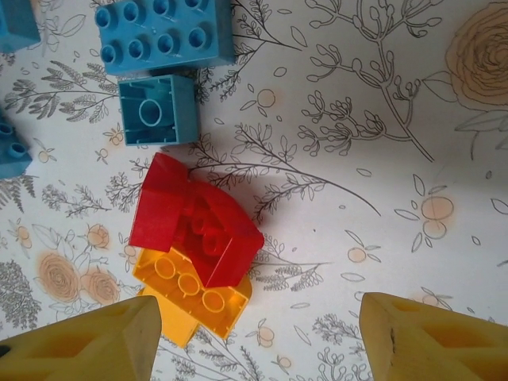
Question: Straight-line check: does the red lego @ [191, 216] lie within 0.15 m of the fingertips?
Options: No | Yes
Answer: Yes

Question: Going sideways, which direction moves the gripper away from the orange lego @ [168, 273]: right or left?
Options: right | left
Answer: right

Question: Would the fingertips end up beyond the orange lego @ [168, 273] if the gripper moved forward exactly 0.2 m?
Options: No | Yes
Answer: Yes

